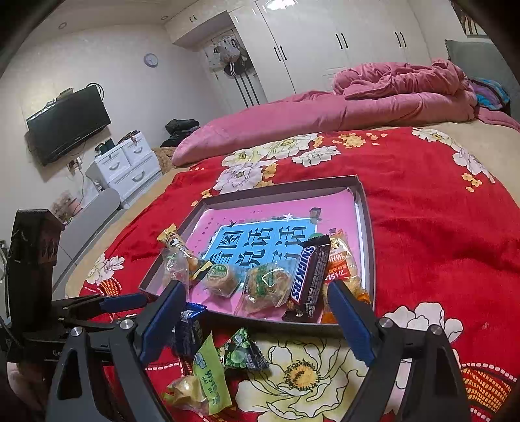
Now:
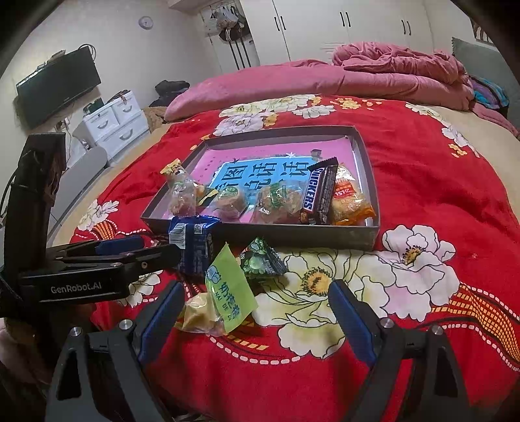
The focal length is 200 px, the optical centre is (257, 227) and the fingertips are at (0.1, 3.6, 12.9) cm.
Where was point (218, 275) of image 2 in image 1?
[204, 362]
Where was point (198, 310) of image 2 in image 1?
[185, 393]
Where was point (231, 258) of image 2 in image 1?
[214, 350]
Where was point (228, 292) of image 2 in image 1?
[212, 379]
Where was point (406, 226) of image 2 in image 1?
[408, 307]
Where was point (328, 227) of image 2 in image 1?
[313, 325]
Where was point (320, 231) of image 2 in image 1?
[305, 327]
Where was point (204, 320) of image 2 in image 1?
[191, 400]
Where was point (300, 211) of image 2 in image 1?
[287, 299]
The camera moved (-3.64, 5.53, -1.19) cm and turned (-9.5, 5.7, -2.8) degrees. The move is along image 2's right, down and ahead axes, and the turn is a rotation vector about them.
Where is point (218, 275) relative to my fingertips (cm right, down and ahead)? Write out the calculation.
Same point in image 1: (204, 362)
Lens distortion: too large to triangulate
Depth by eye ≈ 18.0 cm
Right of the camera ≈ -3.6 cm
Down from the camera ≈ 4.5 cm
From the fingertips = (right, down, depth) − fingertips = (-3.6, 4.5, 18.0) − (0.1, 3.6, 12.9) = (-3.7, 0.9, 5.1) cm
If I closed now, would that point be between the fingertips? no
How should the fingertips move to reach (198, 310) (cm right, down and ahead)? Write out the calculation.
Same point in image 1: (185, 393)
Lens distortion: too large to triangulate
Depth by eye ≈ 15.3 cm
Right of the camera ≈ -5.0 cm
Down from the camera ≈ 7.0 cm
From the fingertips = (right, down, depth) − fingertips = (-5.0, 7.0, 15.3) − (0.1, 3.6, 12.9) = (-5.1, 3.4, 2.4) cm
If I closed now, would that point be between the fingertips? no
